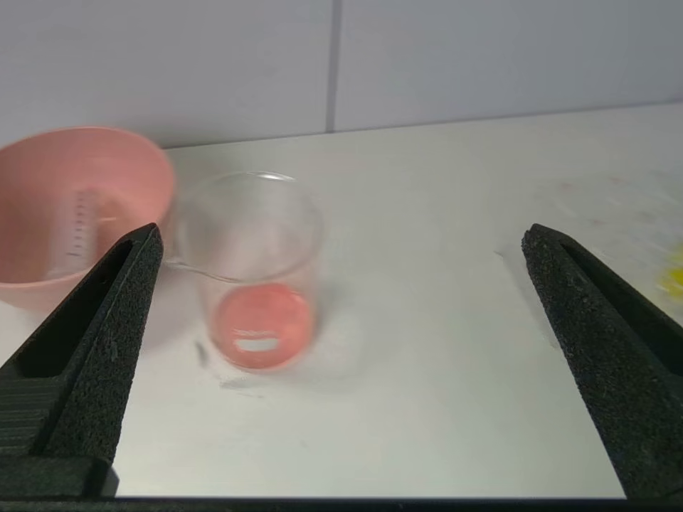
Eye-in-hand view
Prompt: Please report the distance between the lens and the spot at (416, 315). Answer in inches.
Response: 13.4in.

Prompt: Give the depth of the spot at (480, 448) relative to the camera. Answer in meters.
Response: 0.284m.

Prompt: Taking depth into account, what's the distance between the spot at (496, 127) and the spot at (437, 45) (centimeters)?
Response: 11.7cm.

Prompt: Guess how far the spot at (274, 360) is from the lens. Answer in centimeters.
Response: 30.5cm.

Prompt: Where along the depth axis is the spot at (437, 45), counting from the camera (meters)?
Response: 0.419m.

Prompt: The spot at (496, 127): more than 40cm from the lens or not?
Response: Yes.

